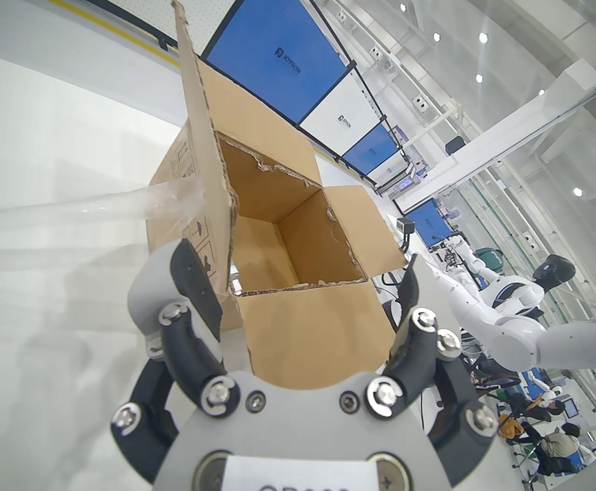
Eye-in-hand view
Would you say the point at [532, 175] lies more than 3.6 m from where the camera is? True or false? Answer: True
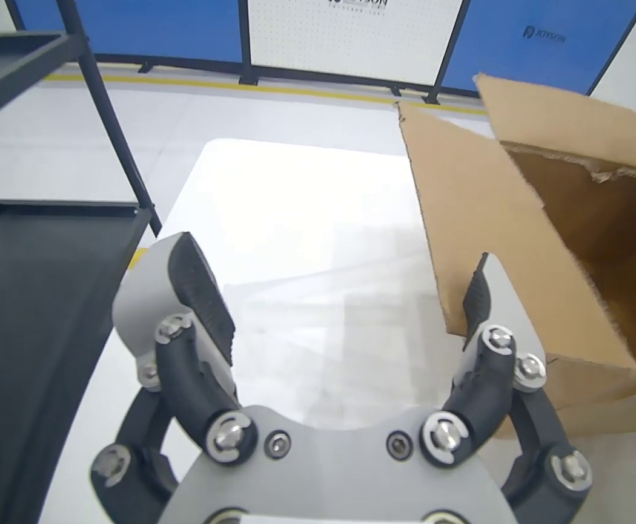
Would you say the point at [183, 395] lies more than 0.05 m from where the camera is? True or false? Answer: True
